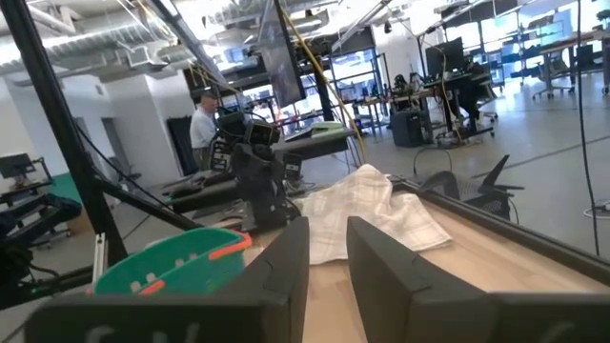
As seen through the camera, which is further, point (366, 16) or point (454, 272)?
point (366, 16)

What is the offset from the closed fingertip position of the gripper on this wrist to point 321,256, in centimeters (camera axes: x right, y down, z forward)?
(2.5, 13.2, 44.9)

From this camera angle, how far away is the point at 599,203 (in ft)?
6.84

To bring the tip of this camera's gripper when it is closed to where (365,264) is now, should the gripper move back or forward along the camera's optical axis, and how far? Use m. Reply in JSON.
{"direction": "back", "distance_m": 0.021}

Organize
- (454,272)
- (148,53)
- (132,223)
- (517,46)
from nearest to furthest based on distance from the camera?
(454,272) < (132,223) < (148,53) < (517,46)

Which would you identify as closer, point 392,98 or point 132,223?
point 132,223

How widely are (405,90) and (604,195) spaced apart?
3.19 m

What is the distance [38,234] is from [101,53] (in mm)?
4646

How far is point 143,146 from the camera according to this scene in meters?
5.57

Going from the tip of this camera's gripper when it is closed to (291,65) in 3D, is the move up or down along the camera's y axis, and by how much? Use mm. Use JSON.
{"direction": "up", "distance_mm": 384}

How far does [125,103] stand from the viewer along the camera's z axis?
5406 millimetres

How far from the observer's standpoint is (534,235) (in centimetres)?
44.5

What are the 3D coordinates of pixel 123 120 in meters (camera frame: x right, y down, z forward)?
(-3.180, -0.945, 5.462)

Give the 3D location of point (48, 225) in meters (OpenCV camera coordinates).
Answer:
(-0.655, 0.134, 0.788)

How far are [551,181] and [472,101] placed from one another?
2013 mm

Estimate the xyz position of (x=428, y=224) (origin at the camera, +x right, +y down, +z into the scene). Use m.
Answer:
(0.234, 0.094, 0.570)

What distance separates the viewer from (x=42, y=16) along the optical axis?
3.26 metres

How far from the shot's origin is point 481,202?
1.05 meters

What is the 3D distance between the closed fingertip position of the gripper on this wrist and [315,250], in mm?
489

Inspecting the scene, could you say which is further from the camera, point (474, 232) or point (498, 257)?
point (474, 232)

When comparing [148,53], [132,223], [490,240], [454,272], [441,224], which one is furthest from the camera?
[148,53]

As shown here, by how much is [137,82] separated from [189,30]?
2428 mm

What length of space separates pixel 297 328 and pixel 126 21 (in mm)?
4835

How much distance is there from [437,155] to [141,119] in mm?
4929

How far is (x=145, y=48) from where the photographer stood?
454.4cm

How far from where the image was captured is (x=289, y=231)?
3.54 inches

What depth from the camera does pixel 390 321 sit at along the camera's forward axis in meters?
0.07
